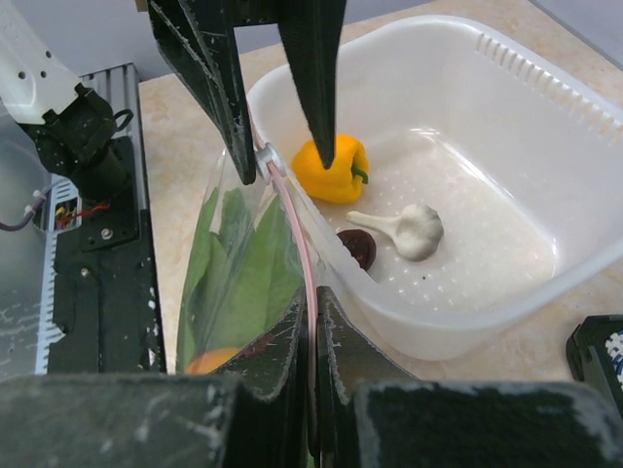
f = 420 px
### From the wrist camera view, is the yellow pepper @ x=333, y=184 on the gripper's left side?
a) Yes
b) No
b

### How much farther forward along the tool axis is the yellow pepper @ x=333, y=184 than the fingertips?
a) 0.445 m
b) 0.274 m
b

